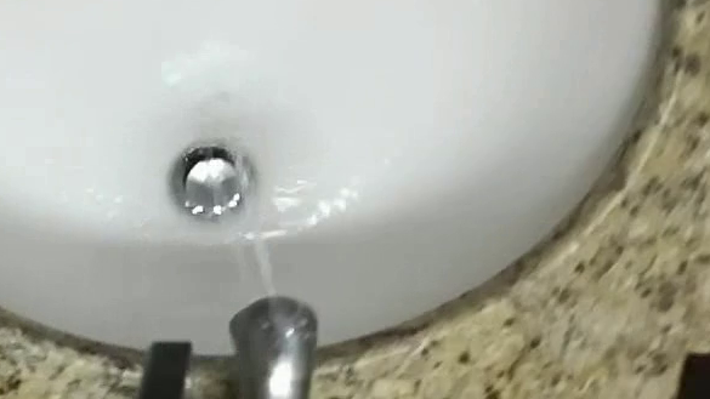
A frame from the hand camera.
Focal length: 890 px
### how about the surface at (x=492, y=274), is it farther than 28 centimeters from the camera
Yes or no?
yes

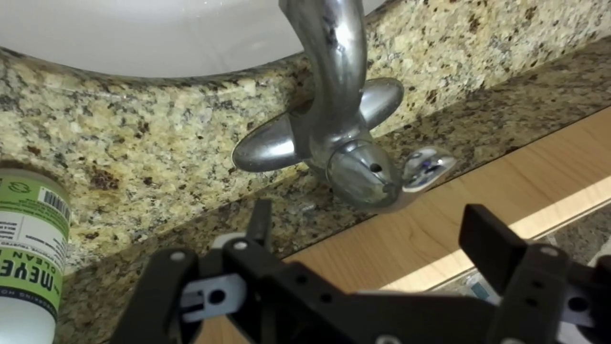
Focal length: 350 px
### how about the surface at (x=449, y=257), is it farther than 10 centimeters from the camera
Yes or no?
yes

